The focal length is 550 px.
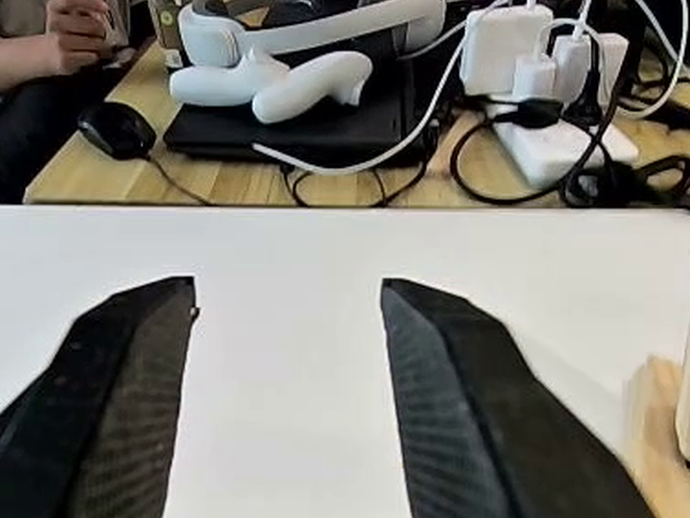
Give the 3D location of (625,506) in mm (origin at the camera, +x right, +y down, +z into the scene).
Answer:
(27, 24, 56)

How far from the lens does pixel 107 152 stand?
0.570 m

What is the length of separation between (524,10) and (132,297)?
0.576 m

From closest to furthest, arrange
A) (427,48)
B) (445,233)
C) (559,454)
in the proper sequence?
(559,454) → (445,233) → (427,48)

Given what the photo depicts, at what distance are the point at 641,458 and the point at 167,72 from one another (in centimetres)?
71.3

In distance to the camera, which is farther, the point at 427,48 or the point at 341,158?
the point at 427,48

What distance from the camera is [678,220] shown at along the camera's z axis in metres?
0.468

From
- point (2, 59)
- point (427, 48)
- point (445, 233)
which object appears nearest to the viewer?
point (445, 233)

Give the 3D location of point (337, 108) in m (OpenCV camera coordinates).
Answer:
(-0.009, -0.158, 0.592)

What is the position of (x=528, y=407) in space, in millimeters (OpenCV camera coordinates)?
(20, 17, 64)

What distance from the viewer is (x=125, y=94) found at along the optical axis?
707mm

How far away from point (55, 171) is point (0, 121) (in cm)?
42.6

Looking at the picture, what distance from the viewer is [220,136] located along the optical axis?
1.837 ft

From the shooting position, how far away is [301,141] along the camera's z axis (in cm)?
54.5

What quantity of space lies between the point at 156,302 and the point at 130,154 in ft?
1.760

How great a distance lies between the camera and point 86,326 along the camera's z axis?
7.0cm

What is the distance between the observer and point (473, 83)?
1.954 feet

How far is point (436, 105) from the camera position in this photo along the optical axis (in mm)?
590

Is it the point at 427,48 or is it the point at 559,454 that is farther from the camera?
the point at 427,48

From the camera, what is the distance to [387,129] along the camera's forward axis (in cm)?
55.8

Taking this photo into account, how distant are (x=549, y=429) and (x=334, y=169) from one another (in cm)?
49.5

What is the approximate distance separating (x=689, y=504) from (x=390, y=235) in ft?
0.861

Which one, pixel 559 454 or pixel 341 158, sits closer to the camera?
pixel 559 454
